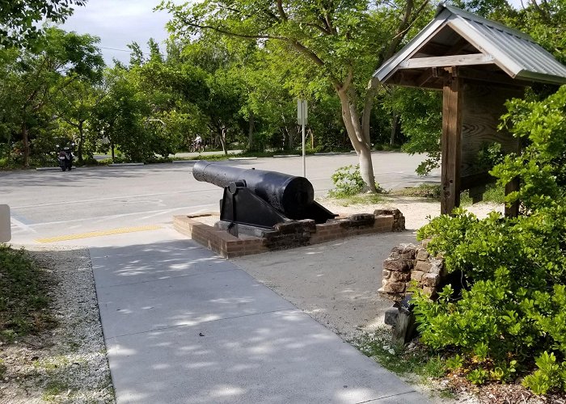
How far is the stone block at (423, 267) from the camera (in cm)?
452.7
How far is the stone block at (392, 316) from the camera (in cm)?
427.7
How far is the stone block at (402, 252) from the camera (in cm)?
477.7
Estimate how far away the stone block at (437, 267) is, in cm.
444.1
